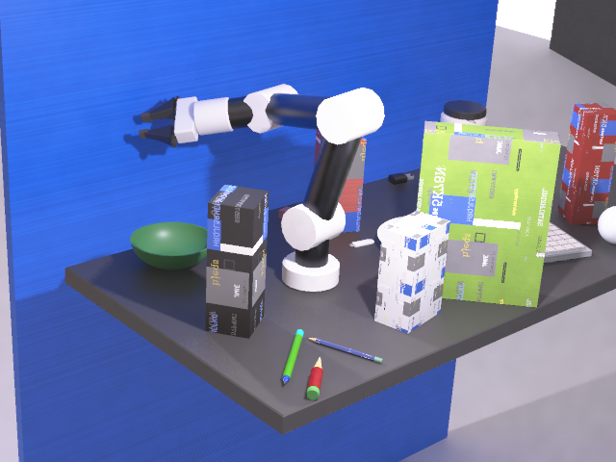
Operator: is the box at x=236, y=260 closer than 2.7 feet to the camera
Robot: no
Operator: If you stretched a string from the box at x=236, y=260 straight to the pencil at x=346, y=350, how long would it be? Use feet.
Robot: roughly 0.7 feet
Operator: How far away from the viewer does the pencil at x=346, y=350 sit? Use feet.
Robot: roughly 5.4 feet
